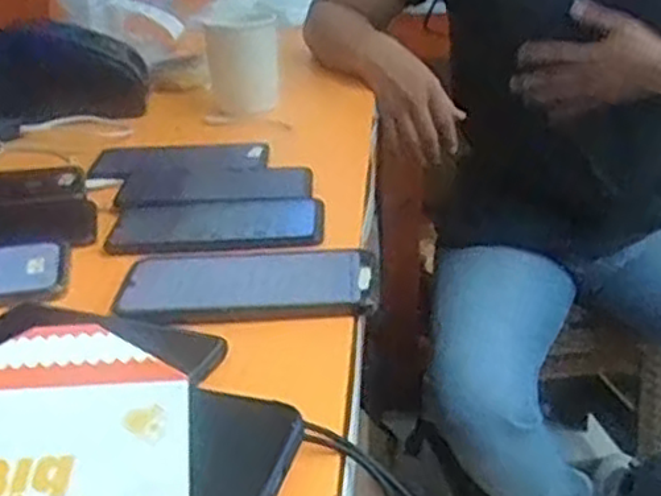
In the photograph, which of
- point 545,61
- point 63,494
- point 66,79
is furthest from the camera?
point 545,61

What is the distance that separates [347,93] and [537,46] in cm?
31.3

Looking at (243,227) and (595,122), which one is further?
(595,122)

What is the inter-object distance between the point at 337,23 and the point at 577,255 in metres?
0.467

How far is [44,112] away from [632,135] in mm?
859

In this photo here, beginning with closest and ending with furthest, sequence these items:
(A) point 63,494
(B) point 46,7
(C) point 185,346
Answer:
(A) point 63,494
(C) point 185,346
(B) point 46,7

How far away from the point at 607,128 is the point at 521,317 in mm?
341

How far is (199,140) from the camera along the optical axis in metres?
0.861

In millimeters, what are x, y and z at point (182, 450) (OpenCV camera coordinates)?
(-55, 76, 311)

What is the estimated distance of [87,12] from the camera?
1.204m

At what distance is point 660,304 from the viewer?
1197 mm

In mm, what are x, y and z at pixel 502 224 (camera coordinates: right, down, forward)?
(243, -33, 1193)

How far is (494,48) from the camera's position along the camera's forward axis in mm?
1188

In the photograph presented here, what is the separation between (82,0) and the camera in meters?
1.194

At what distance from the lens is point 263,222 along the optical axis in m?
0.640

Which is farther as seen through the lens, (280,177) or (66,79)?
(66,79)

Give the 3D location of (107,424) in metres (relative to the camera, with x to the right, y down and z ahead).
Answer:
(-0.085, 0.067, 0.314)

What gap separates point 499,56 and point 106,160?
0.651m

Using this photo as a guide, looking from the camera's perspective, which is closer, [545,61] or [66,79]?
[66,79]

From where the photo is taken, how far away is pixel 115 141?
85.5 centimetres

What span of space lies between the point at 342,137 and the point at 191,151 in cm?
23.4

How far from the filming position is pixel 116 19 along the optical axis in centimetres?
126.8

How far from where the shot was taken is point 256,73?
0.936 m
